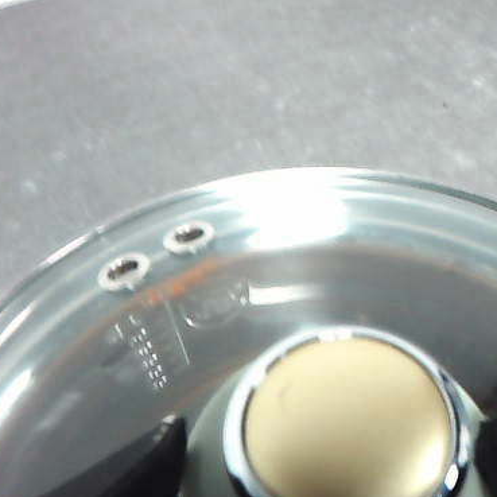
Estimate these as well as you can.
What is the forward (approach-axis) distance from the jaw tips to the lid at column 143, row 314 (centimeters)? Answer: 7.3 centimetres
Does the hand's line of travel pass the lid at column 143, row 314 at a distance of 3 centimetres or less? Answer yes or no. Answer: No
